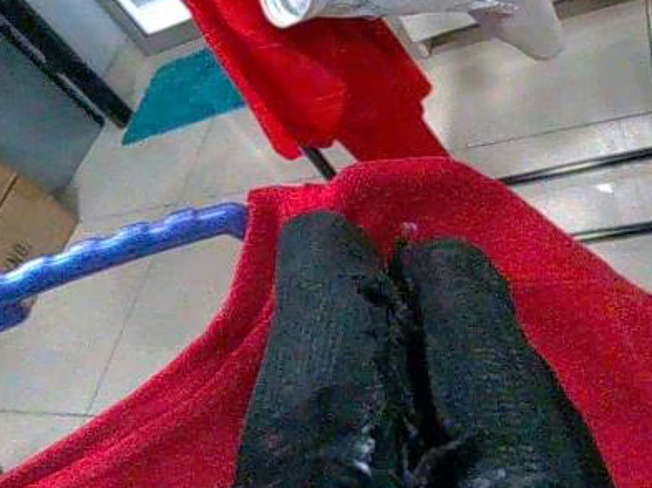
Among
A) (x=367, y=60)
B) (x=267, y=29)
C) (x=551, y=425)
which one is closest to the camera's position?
(x=551, y=425)

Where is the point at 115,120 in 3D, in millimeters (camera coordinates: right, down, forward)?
(-525, -308, 1649)

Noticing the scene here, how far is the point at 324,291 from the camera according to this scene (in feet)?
0.23

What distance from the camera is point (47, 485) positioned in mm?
143

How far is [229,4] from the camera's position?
61.3 centimetres

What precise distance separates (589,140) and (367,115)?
413 millimetres

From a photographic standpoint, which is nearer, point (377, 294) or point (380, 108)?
point (377, 294)

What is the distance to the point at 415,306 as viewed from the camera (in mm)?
76

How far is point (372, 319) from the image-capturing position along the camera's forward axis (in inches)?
2.69

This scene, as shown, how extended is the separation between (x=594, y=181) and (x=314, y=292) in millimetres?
1004

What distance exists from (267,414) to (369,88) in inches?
30.77

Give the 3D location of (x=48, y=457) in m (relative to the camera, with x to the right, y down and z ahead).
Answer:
(-0.059, 0.045, 0.147)

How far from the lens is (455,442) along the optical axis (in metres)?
0.06

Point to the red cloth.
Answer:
(603, 349)

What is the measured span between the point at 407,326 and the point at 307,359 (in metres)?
0.01

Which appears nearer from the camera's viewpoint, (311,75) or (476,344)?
(476,344)

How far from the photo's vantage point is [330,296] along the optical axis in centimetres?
7.0

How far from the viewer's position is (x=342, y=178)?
0.375 ft

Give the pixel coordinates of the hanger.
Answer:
[72, 274]
